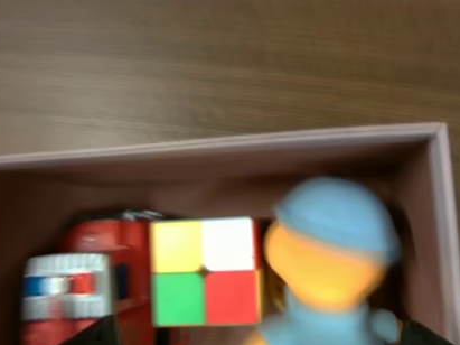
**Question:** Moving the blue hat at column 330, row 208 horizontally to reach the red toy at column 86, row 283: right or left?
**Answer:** left

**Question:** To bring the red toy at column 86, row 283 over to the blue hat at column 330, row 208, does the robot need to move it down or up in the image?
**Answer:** up

